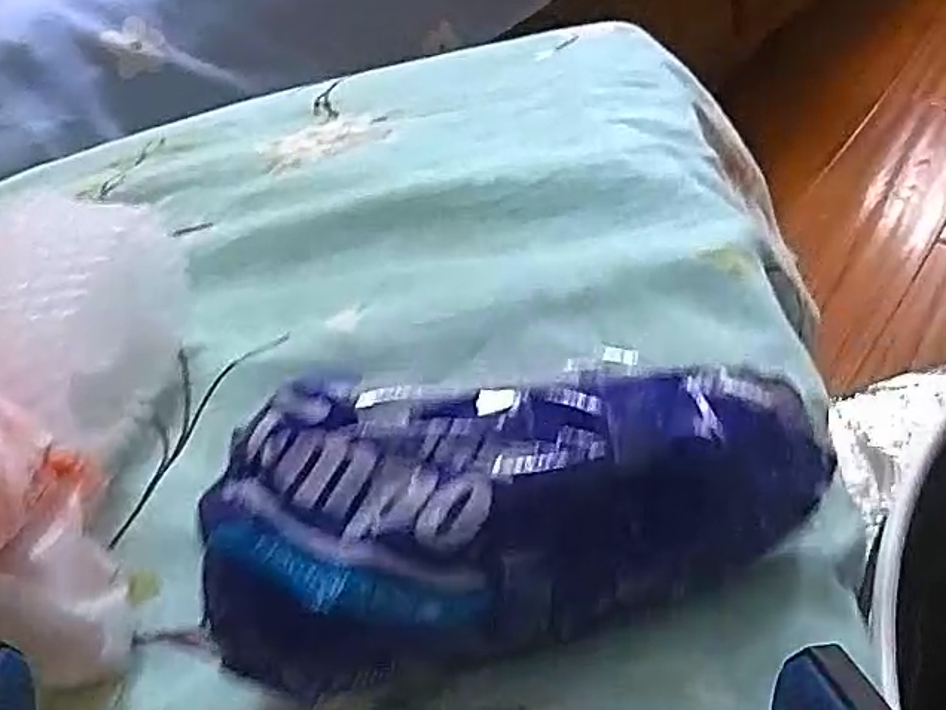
**Question:** narrower than 2.9 centimeters, the blue wrapper at pixel 381,530? Yes or no?
**Answer:** no

**Question:** Find the depth of the blue wrapper at pixel 381,530.
**Answer:** ~14.0 centimeters

